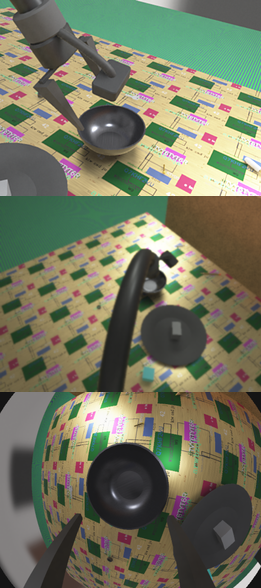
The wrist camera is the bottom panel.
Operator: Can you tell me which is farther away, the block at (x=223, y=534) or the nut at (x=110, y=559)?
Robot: The nut is further.
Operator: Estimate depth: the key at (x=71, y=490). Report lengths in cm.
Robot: The key at (x=71, y=490) sits about 24 cm away.
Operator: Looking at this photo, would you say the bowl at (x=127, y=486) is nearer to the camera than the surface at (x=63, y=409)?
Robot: yes
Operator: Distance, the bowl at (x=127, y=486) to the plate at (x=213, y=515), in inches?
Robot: roughly 8 in
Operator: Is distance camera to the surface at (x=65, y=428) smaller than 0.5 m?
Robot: yes
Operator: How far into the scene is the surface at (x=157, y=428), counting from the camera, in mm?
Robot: Around 156 mm.
